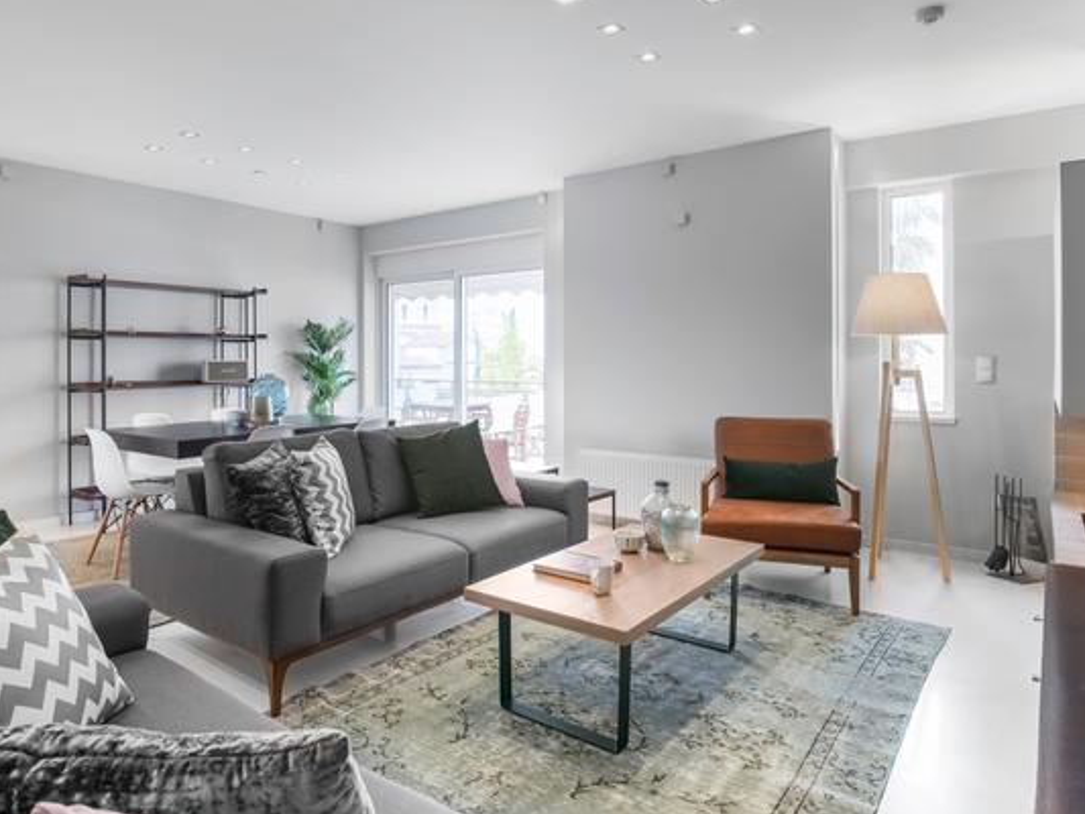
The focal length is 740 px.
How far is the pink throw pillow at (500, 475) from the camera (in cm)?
399.9
